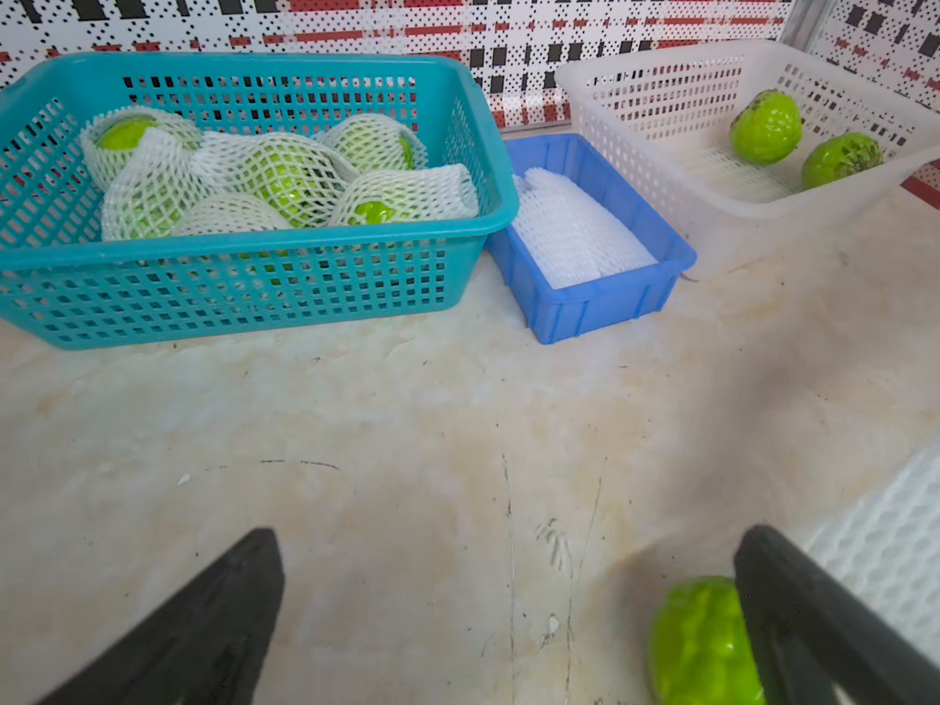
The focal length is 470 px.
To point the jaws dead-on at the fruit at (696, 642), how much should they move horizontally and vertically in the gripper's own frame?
right 7.9 cm and down 12.6 cm

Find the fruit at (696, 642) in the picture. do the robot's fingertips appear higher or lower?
higher

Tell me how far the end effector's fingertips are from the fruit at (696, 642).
15.8 cm

